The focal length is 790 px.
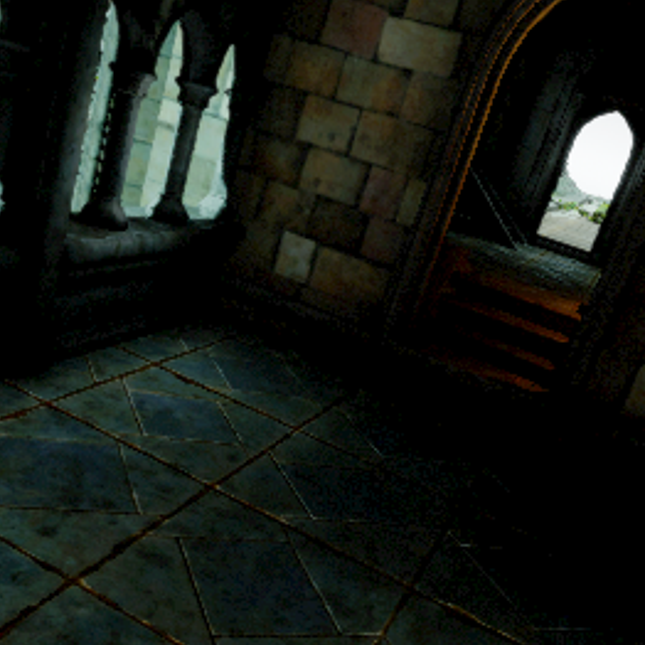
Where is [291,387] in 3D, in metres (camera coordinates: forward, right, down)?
(7.00, -0.29, 0.60)

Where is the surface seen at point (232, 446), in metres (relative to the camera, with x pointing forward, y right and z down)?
(5.55, -0.66, 0.90)

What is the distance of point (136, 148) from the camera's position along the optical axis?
8.67m

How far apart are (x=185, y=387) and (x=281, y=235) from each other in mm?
2567

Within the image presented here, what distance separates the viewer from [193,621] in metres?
3.66

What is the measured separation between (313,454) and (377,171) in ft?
10.6

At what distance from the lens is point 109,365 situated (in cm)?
625

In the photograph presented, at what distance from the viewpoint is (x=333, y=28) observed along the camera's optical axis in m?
7.80

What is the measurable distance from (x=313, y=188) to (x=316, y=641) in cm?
520

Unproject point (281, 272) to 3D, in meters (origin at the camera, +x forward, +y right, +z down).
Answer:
(8.37, -0.46, -0.51)

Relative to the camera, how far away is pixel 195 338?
24.5 ft

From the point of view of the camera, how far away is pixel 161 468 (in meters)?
4.94

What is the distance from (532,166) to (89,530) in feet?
38.4

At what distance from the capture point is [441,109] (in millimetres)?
7543

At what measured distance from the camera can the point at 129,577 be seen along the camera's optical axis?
3.82 metres

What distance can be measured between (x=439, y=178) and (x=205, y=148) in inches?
101

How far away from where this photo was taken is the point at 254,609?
389 cm

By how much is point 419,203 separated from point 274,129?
1700mm
